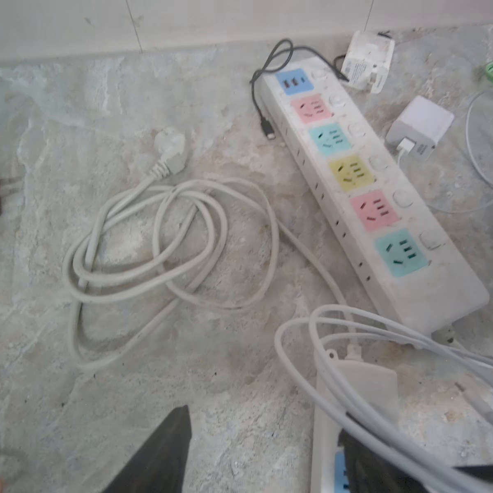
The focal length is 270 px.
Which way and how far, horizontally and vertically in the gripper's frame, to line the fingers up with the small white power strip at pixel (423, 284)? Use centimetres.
right by 12.7 centimetres, down by 2.6 centimetres
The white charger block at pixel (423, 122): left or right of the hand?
right
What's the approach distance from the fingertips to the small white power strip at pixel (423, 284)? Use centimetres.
12.5 centimetres
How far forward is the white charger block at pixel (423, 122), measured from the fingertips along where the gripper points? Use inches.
10.4 inches
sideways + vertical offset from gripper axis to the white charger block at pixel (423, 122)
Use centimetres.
right by 17.3 centimetres, up by 8.1 centimetres
